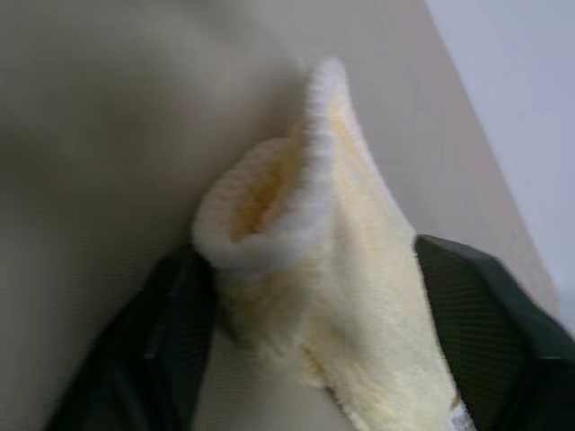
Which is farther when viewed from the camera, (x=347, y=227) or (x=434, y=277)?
(x=347, y=227)

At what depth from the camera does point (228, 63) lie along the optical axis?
0.402 feet

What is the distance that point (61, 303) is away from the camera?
0.07 metres

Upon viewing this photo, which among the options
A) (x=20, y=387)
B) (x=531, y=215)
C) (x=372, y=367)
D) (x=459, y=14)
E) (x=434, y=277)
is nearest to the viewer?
(x=20, y=387)

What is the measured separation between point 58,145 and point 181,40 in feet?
0.18

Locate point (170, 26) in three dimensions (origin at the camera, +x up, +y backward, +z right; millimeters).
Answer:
(59, -107, -36)

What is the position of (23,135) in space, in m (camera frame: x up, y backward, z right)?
(0.017, -0.072, -0.055)

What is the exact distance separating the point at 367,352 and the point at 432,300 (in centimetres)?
3.8

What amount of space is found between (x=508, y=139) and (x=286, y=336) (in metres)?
0.59

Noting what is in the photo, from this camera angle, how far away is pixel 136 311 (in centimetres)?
6.6

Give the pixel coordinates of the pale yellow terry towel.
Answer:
(314, 270)

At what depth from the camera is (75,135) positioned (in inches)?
3.12

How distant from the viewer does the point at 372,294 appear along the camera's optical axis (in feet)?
0.42

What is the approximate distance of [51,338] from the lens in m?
0.07

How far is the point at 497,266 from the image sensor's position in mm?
73

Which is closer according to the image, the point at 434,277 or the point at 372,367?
the point at 434,277

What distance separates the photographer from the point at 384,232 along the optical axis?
0.527 ft

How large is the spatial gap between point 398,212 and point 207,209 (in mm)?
125
